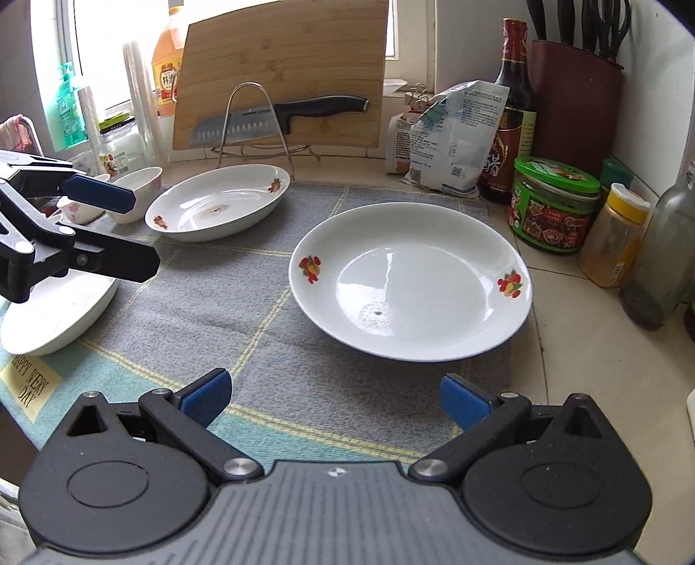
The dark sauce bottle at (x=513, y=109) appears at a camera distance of 27.8cm.
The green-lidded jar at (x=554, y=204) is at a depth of 24.9cm.
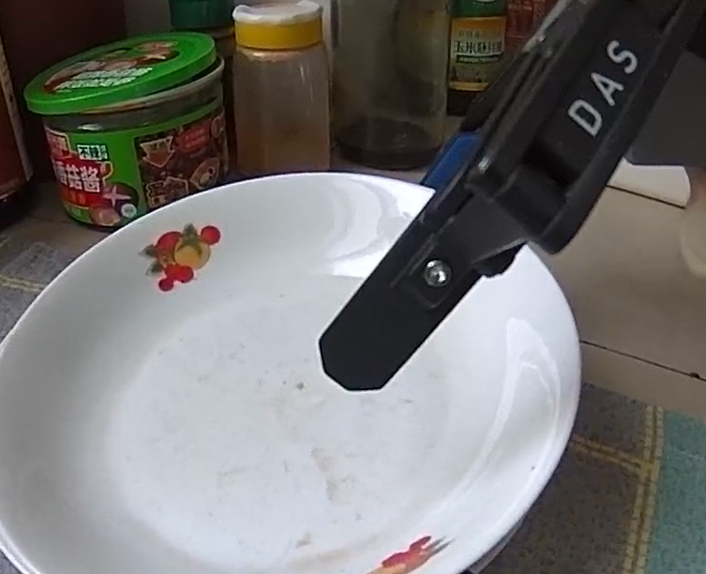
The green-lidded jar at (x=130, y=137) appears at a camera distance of 31.3cm.
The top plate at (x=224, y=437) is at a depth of 19.1cm.
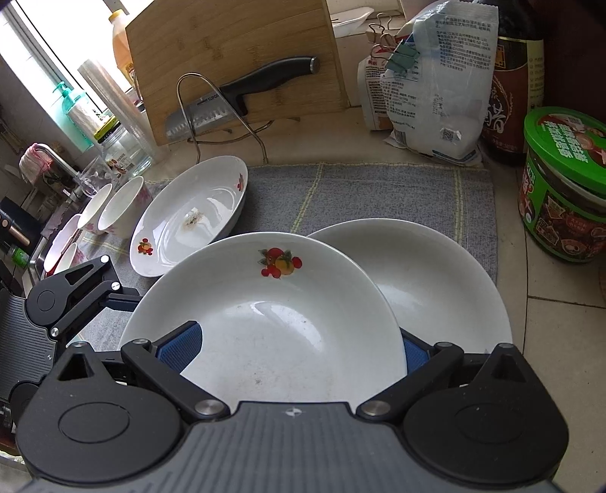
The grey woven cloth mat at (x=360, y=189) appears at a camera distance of 25.4cm.
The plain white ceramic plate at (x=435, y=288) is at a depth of 16.3cm.
